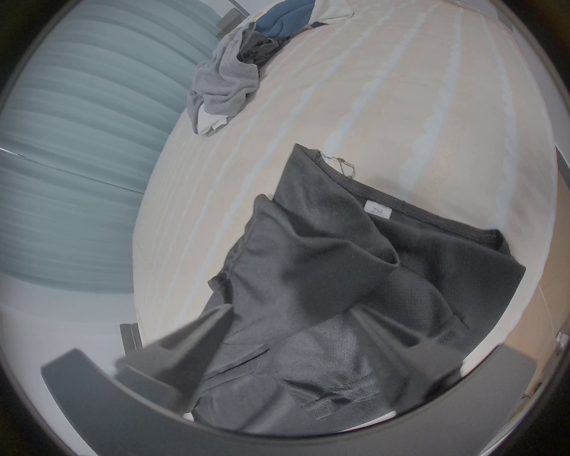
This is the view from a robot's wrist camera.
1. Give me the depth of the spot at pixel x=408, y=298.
roughly 7.6 cm
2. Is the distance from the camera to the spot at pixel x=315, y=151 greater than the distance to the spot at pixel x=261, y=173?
no
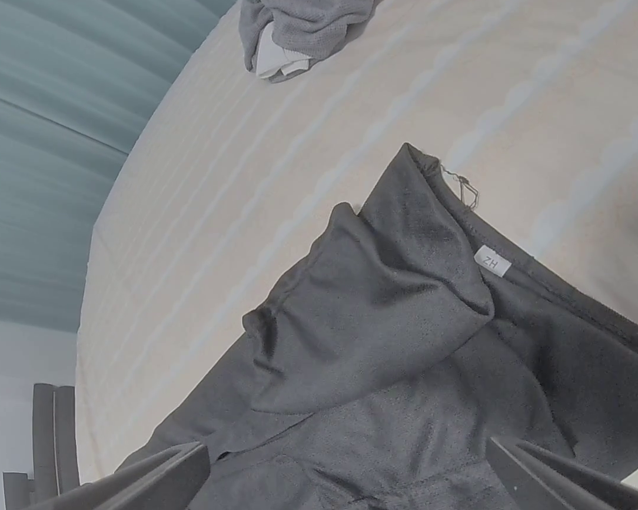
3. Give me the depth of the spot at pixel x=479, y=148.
roughly 17.8 cm
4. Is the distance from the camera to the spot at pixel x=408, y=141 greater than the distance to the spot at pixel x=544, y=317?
yes
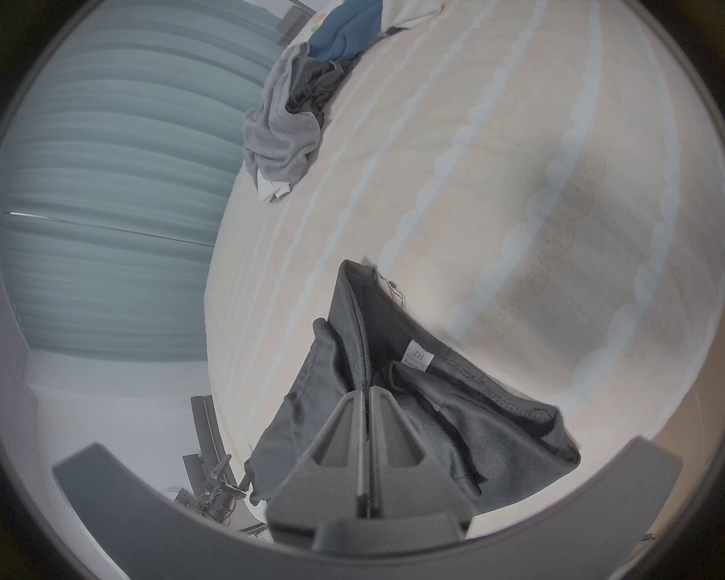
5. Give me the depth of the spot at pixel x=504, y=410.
roughly 8.6 cm
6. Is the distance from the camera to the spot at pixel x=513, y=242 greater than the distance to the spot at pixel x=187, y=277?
no
